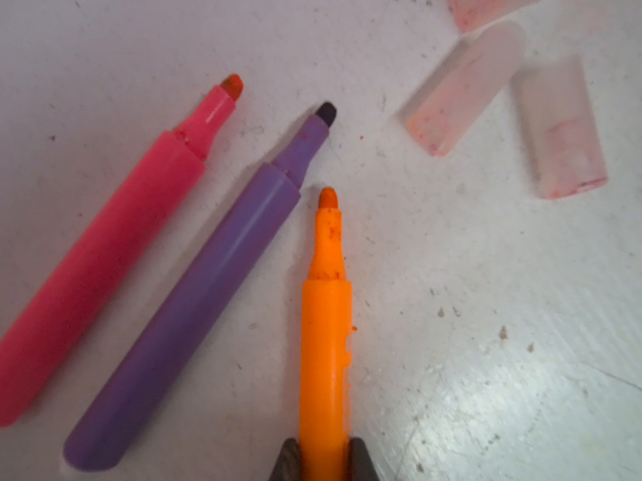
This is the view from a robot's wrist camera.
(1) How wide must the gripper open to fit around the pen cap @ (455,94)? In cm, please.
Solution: 1.5 cm
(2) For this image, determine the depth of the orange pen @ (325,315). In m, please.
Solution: 0.086 m
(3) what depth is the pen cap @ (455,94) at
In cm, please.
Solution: 9.5 cm
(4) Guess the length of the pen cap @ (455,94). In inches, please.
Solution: 2.0 in
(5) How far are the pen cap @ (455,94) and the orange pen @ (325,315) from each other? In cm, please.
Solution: 7.3 cm
